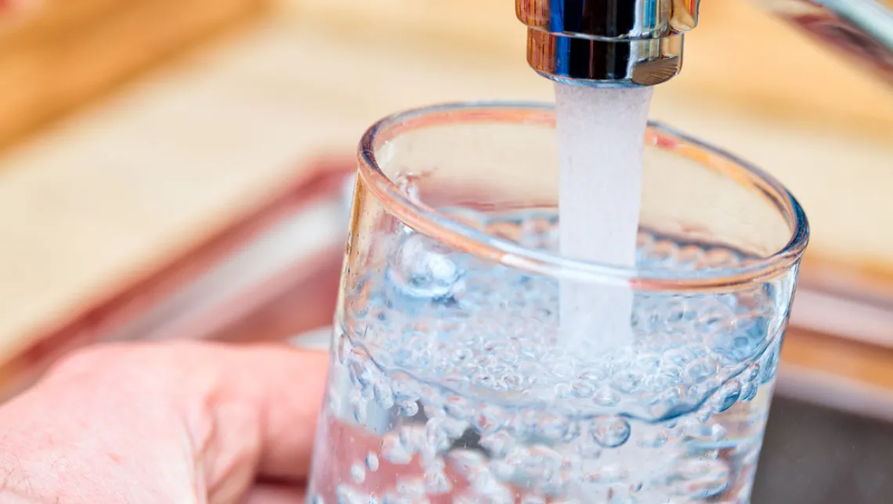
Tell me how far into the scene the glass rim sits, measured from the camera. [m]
Around 0.229 metres.

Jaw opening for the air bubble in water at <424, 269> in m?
That'd be about 0.013 metres.

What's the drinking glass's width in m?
Approximately 0.077 metres.

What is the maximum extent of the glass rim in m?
Approximately 0.071 metres.

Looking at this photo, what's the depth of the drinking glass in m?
Around 0.267 metres.

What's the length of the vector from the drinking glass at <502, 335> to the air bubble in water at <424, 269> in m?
The distance is about 0.022 metres.

